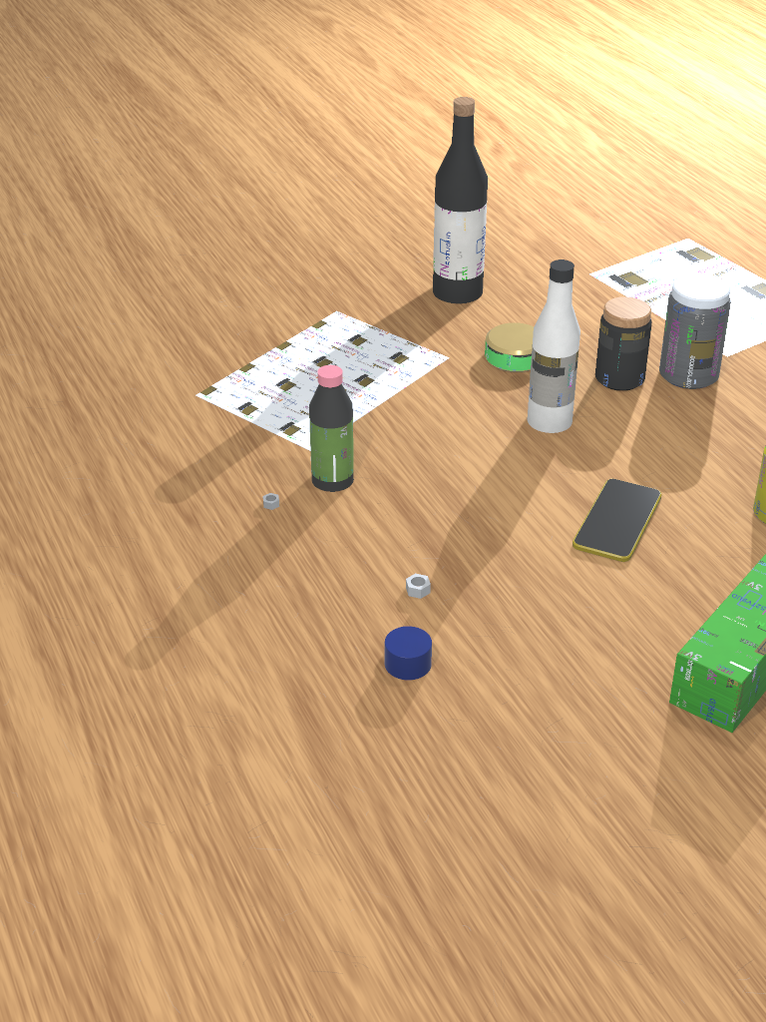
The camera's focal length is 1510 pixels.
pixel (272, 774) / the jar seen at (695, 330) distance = 89 cm
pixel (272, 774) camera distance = 151 cm
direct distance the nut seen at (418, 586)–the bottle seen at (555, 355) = 39 cm
